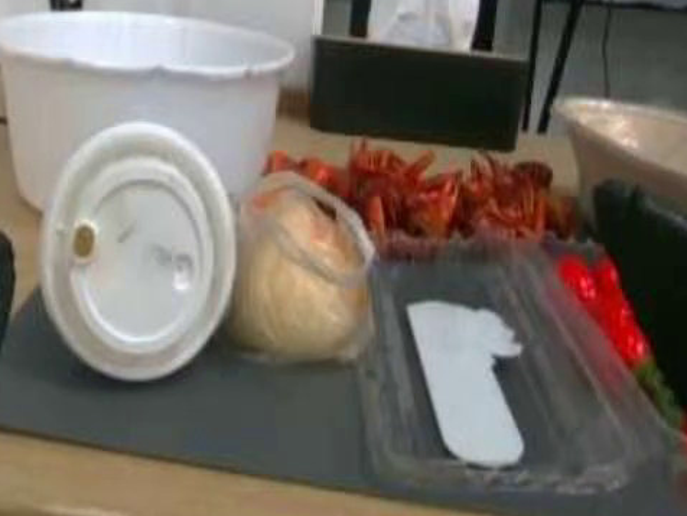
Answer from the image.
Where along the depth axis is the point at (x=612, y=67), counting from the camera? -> 277.2 centimetres
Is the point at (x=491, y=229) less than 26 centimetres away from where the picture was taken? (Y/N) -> N
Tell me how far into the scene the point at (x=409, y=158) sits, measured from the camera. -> 72.8 centimetres
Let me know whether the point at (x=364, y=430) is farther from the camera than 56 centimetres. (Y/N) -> N
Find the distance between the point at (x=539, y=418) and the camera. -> 33.9 centimetres
